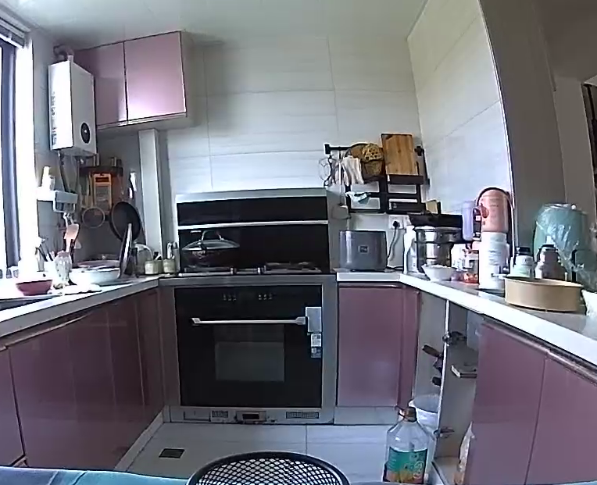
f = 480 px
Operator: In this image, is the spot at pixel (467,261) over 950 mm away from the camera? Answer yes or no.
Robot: yes
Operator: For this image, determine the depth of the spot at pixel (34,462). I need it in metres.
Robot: 1.039 m
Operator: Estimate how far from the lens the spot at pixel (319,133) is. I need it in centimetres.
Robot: 297.1 cm
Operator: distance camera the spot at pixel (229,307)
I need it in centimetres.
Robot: 240.0 cm
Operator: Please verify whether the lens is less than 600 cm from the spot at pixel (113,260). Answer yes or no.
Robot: yes
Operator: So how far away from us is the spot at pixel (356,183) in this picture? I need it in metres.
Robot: 2.898 m
